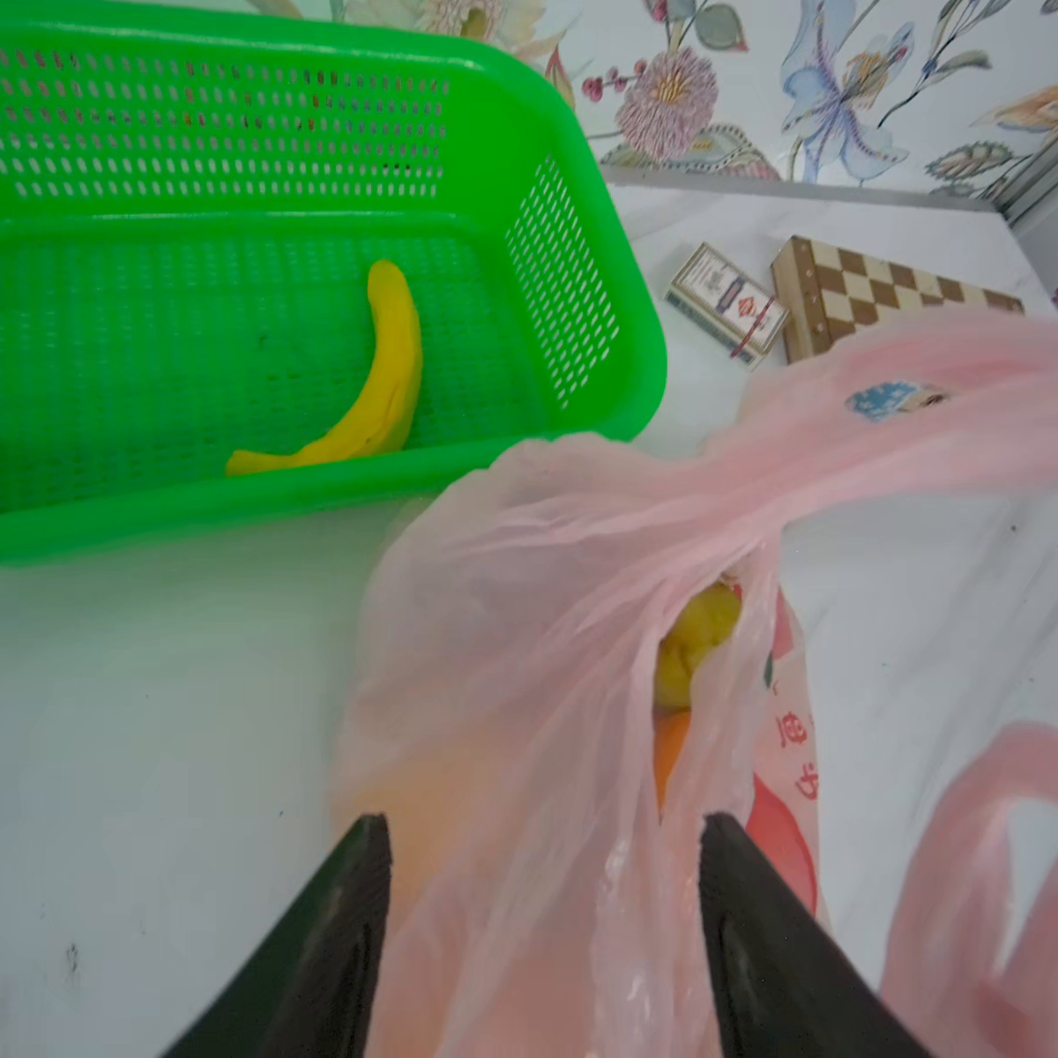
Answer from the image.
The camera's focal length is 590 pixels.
Against the small card box seen at (x=725, y=298), in depth from the camera, the green perforated basket seen at (x=160, y=509) is closer.
Camera depth of the yellow banana relative to the green perforated basket seen at (x=160, y=509): farther.
In the image, the green perforated basket seen at (x=160, y=509) is, relative to the yellow banana, on the left.
For the small card box seen at (x=725, y=298) versus the green perforated basket seen at (x=160, y=509) in the camera frame, the vertical direction is up.
Measured against the green perforated basket seen at (x=160, y=509), the small card box seen at (x=725, y=298) falls to the right in the image.
